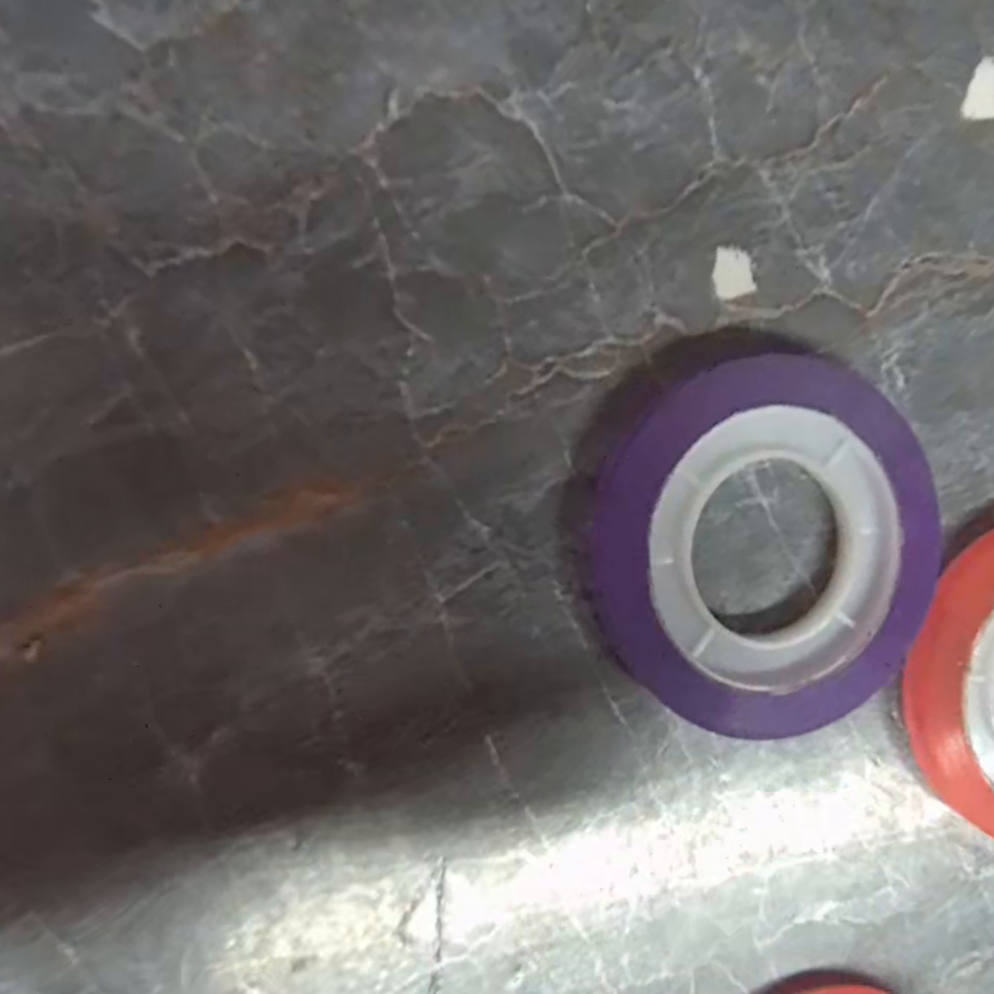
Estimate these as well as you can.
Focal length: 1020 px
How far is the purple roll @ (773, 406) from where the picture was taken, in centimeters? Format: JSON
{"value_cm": 14.5}
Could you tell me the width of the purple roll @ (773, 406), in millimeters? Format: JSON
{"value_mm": 53}
